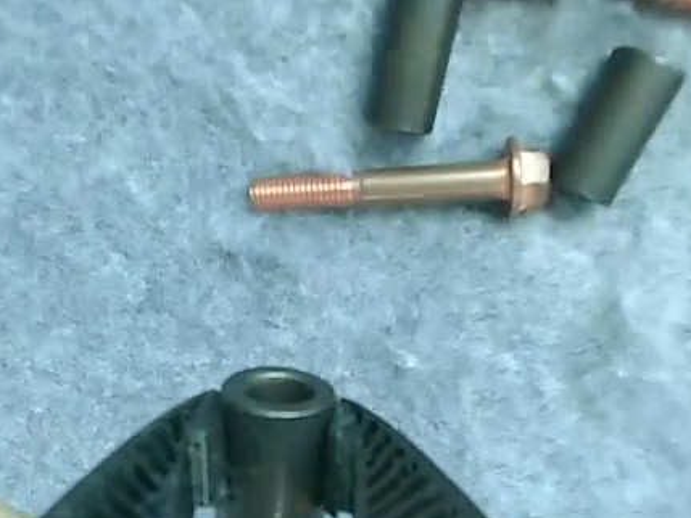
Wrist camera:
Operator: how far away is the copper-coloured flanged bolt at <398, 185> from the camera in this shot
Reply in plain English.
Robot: The copper-coloured flanged bolt at <398, 185> sits 0.184 meters from the camera.
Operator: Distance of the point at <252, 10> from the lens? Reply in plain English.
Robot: Seen from the camera, the point at <252, 10> lies at a depth of 0.182 meters.
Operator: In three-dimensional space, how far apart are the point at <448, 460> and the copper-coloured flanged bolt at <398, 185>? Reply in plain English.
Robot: The 3D distance between the point at <448, 460> and the copper-coloured flanged bolt at <398, 185> comes to 0.083 meters.
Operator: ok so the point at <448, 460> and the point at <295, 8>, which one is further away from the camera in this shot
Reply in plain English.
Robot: Between the point at <448, 460> and the point at <295, 8>, the one lying at greater depth is the point at <448, 460>.
